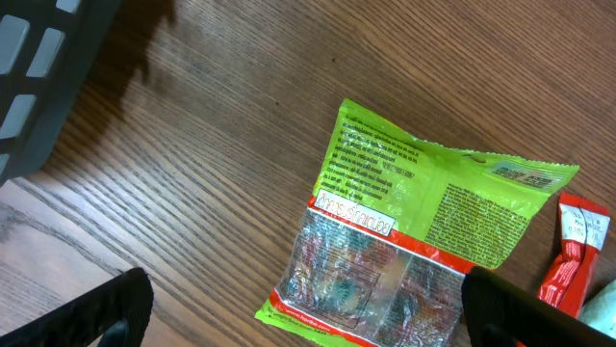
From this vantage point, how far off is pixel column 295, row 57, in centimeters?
approximately 20.2 cm
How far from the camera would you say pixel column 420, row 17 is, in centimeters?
approximately 19.6 cm
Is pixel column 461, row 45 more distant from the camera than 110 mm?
yes
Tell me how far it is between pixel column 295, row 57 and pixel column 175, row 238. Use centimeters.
approximately 15.2 cm
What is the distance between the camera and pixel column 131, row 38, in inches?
approximately 8.0 in
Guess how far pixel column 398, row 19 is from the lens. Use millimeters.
approximately 197 mm
